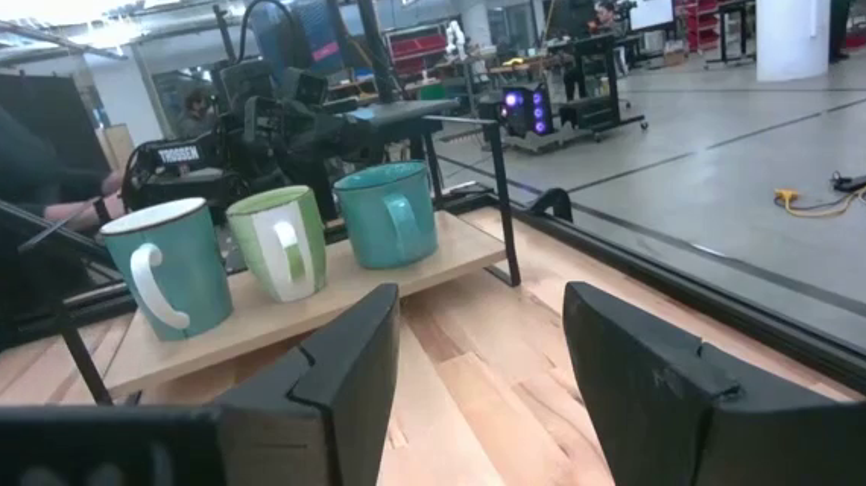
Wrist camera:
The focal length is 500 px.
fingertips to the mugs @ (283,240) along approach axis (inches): 12.8
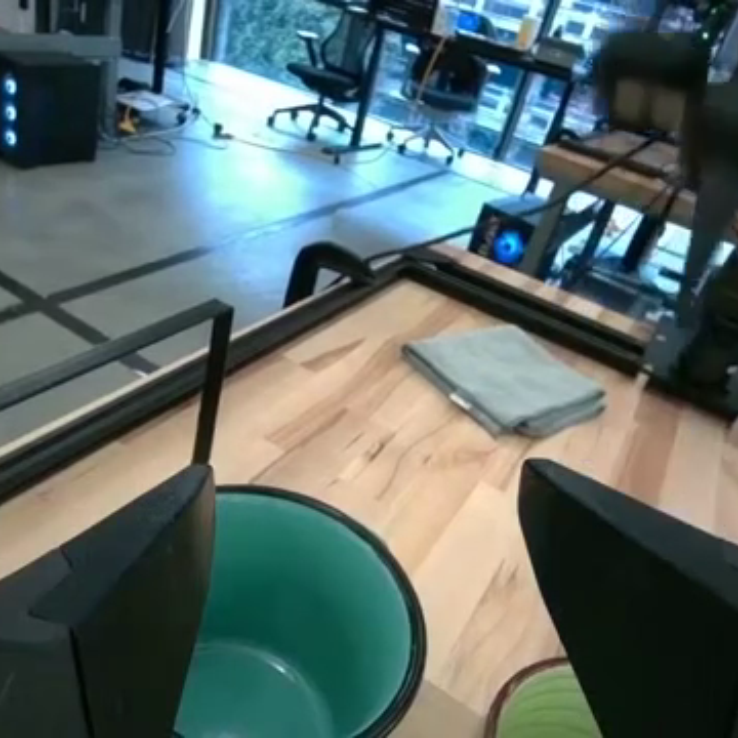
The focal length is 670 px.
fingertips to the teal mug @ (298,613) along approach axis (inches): 5.2
